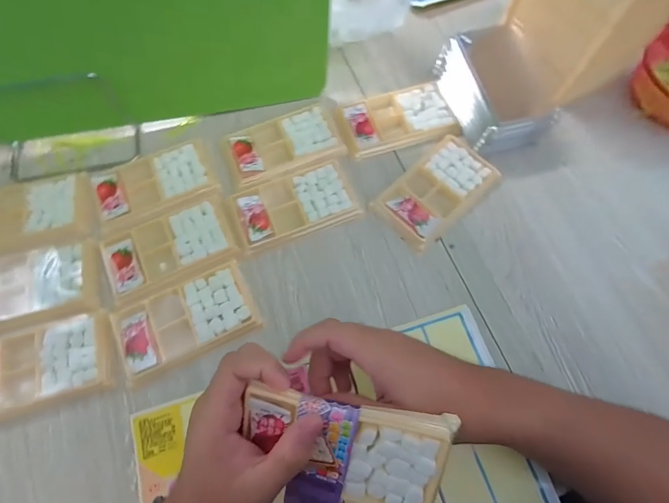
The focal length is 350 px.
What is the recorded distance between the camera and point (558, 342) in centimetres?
35.0

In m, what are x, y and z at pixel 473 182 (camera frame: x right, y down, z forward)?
(0.155, -0.077, 0.400)

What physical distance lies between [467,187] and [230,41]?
1.476 ft

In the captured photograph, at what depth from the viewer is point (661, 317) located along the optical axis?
0.364 meters

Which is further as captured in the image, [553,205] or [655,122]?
[655,122]

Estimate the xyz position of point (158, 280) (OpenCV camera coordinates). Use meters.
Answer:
(-0.181, 0.030, 0.350)

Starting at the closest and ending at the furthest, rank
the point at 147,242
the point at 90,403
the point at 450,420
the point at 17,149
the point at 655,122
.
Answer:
1. the point at 450,420
2. the point at 90,403
3. the point at 147,242
4. the point at 17,149
5. the point at 655,122

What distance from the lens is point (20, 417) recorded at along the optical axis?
306mm

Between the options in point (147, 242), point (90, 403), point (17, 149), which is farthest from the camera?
point (17, 149)

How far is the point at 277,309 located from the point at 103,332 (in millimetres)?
171

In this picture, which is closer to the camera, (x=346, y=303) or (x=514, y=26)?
(x=346, y=303)

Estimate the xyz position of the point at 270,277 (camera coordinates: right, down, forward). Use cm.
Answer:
(-6.8, 2.8, 36.6)

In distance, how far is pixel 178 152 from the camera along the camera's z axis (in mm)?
407

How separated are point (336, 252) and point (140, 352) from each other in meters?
0.216

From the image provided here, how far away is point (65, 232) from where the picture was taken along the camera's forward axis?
0.373 meters

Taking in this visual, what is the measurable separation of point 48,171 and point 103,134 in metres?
0.078

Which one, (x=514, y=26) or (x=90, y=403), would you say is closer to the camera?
(x=90, y=403)

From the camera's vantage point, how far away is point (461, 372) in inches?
9.48

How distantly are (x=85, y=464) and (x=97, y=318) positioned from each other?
12.9cm

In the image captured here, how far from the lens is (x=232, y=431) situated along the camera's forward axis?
212 millimetres

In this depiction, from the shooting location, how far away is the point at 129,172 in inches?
15.52

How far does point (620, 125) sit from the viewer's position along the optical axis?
1.505 ft

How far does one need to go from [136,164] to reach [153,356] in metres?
0.224
